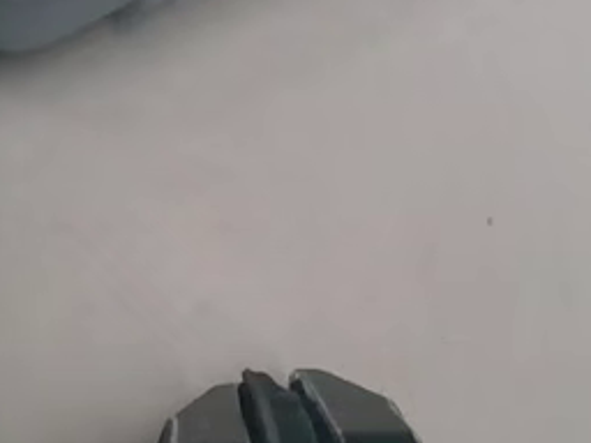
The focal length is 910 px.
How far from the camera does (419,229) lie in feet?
0.393

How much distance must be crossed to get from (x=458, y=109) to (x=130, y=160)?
0.049m

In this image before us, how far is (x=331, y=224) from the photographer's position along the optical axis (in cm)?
11.6

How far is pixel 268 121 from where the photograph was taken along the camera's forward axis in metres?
0.122

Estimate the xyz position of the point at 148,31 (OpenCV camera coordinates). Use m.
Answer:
(-0.020, -0.025, 0.124)

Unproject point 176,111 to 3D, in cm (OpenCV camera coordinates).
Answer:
(-1.6, -1.4, 11.9)

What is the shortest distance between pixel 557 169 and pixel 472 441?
4.6 cm

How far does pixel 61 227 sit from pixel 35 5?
26 millimetres

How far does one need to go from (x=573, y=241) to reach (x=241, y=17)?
0.055 m

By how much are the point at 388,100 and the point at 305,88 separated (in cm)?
1.2

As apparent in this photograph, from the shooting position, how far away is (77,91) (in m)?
0.116

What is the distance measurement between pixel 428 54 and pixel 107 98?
4.9 cm

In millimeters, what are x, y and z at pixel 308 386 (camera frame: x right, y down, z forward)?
(1, 17, 92)

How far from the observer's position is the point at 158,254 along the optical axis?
0.107 m

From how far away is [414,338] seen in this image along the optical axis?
0.364 ft

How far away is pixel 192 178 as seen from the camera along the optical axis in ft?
0.374

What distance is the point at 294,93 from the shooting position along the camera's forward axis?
0.414 feet

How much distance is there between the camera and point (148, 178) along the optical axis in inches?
4.40
